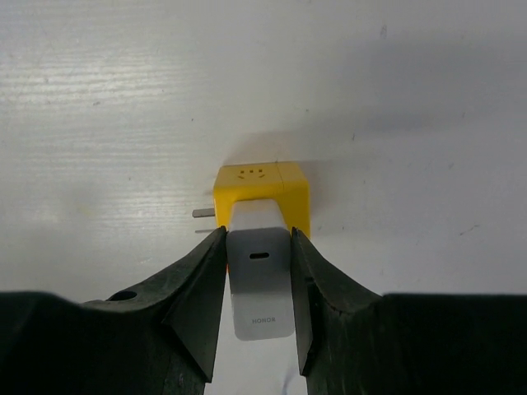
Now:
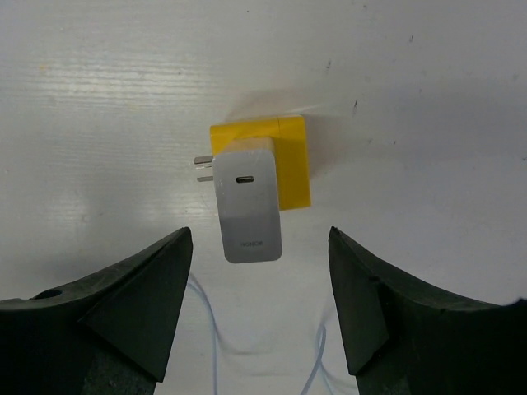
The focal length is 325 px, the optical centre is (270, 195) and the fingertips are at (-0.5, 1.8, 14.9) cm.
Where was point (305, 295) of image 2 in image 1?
[269, 360]
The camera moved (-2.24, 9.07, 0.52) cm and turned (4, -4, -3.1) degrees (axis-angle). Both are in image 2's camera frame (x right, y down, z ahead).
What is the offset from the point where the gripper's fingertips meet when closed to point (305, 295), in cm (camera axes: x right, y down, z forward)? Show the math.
In image 1: (269, 360)
Lens distortion: small
With the camera's turn undone = (269, 360) rotated by (-4, 4, 3.1) degrees = (282, 390)
Disparity in y = 390 − 295 = 95 px
Pixels from centre = 390 − 195 = 195 px
Depth = (focal length × move down − pixels from centre × move ahead) / disparity = (325 × 9.07 − 195 × 0.52) / 95 = (2947.75 − 101.4) / 95 = 2846.35 / 95 = 30.0 cm
Right of the camera = (x − centre x) × depth / focal length = (305 − 270) × 30.0 / 325 = 3.2 cm
Down from the camera = (y − centre y) × depth / focal length = (295 − 195) × 30.0 / 325 = 9.2 cm
Offset = (right, down, depth) − fingertips = (3.2, 9.2, 30.0) − (-0.5, 1.8, 14.9) = (3.7, 7.4, 15.1) cm
Between the fingers? no
